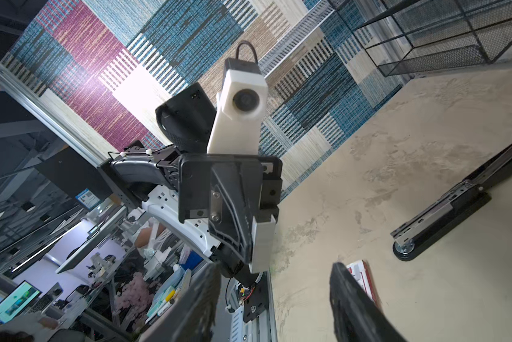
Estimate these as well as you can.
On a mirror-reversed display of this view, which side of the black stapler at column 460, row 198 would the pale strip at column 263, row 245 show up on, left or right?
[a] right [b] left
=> a
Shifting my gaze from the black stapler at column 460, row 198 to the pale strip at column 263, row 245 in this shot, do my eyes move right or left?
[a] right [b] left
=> b
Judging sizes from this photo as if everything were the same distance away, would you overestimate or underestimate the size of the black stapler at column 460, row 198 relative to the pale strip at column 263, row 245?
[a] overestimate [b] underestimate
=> b
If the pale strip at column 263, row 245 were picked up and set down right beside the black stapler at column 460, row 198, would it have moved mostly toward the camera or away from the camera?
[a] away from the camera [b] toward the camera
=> a
